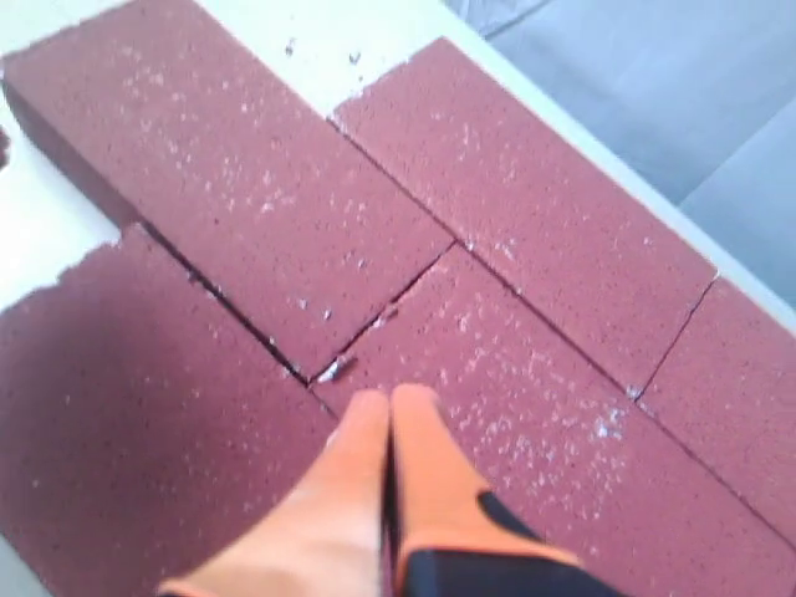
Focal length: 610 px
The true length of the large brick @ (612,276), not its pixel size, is 23.3 centimetres.
